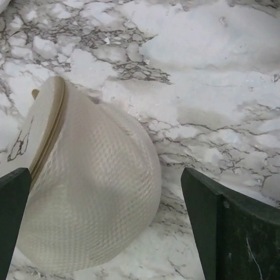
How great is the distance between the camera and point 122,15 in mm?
294

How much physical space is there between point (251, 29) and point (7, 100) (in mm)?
298

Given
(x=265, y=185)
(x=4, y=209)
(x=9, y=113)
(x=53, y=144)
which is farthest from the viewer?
(x=9, y=113)

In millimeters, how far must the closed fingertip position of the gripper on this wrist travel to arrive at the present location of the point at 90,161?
54

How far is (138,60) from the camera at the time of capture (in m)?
0.289

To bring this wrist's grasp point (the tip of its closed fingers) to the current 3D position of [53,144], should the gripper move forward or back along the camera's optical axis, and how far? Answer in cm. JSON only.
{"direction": "forward", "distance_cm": 2.6}

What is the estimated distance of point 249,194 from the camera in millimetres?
267

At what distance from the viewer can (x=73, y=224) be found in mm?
197

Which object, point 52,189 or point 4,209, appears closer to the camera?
point 4,209

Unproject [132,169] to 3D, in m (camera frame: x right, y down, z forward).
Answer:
(-0.007, 0.025, 0.215)

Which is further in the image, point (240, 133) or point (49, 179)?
point (240, 133)

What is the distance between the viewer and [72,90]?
0.200m

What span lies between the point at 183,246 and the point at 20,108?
10.08 inches

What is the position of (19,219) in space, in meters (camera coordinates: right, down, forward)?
(-0.064, 0.042, 0.127)

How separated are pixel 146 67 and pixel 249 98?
11.3cm

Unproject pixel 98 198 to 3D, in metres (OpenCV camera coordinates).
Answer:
(-0.034, 0.047, 0.203)

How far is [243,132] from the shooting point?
0.882ft

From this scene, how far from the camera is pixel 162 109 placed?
0.930ft

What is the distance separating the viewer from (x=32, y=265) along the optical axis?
0.306 meters

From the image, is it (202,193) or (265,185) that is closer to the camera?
(202,193)

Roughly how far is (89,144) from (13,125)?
17.1 centimetres

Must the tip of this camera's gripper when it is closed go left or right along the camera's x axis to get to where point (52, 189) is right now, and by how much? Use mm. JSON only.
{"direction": "left", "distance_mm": 43}

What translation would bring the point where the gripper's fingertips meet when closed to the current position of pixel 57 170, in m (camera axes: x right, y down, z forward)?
(-0.038, 0.002, 0.030)

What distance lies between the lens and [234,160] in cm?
27.0

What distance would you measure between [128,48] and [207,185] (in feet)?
0.725

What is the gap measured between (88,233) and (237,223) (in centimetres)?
14.8

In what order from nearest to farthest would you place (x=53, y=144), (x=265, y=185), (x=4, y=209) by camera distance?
(x=4, y=209)
(x=53, y=144)
(x=265, y=185)
